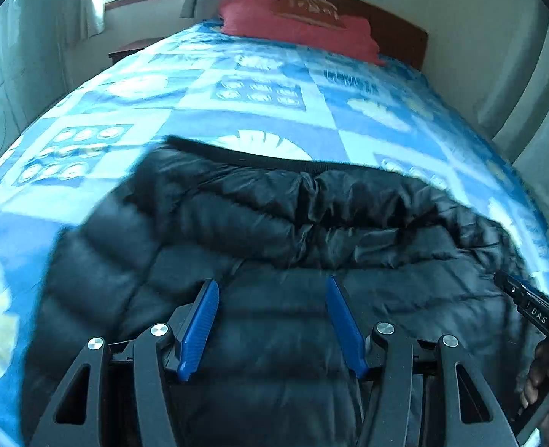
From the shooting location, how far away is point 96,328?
0.319ft

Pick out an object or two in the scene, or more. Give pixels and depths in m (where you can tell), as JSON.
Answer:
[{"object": "black puffer jacket", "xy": [271, 214], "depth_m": 0.160}, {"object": "wooden headboard", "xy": [396, 28]}]

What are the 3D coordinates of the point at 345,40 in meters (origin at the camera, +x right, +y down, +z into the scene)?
(0.349, -0.896, 0.842)

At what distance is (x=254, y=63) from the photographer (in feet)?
1.655

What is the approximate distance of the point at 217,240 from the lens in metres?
0.154

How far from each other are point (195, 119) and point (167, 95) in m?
0.119

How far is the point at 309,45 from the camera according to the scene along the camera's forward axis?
82.0 centimetres

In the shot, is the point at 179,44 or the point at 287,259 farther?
the point at 179,44

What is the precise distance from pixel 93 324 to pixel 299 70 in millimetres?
647

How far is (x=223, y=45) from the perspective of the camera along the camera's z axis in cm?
63.2

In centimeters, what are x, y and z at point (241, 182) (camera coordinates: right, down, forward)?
(-2.3, -2.8, 15.9)

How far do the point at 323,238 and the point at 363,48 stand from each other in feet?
3.973

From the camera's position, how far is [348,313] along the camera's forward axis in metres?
0.086

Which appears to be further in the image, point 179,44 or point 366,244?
point 179,44

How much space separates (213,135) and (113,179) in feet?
0.425

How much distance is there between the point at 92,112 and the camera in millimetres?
273

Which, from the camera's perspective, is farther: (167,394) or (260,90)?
(260,90)

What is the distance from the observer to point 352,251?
0.168 metres
